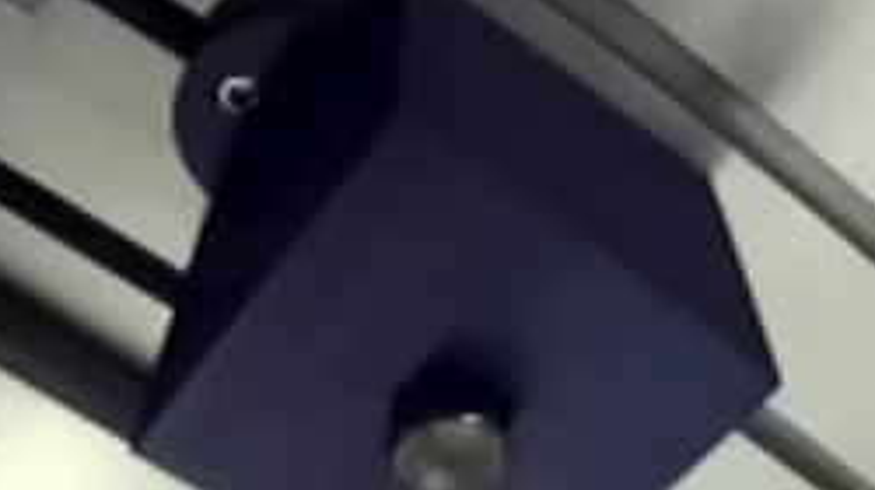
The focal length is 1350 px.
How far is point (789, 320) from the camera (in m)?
0.27
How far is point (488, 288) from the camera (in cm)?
19.2
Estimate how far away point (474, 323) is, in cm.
19.5
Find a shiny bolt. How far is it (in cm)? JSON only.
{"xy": [449, 456], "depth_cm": 19.9}
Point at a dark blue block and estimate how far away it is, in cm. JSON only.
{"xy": [456, 229], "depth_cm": 18.7}
